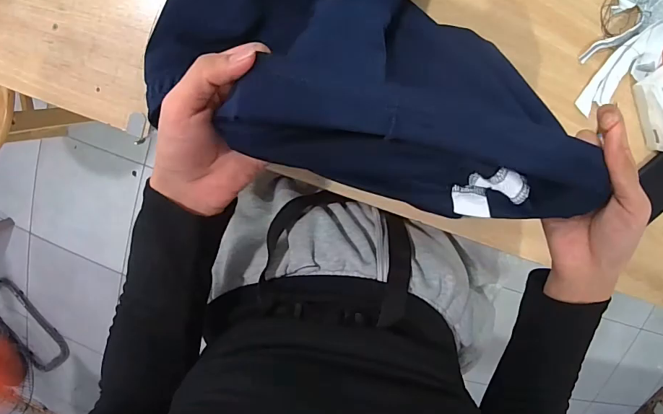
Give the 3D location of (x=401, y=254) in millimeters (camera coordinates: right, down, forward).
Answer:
(68, 47, 427)

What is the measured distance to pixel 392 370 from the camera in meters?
0.32

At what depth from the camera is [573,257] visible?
324 mm

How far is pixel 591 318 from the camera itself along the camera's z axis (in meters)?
0.36

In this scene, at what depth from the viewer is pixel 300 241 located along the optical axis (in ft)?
1.33

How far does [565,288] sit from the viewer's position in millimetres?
334

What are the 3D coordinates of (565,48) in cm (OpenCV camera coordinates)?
(26.8, -17.8, 43.3)

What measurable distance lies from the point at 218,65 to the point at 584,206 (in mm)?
288

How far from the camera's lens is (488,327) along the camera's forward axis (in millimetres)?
501

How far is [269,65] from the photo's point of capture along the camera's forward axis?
26.3 centimetres

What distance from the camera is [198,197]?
31.3 centimetres

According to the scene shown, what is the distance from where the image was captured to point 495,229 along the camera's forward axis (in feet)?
1.65

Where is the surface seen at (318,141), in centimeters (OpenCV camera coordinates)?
(-0.9, -4.5, 30.2)
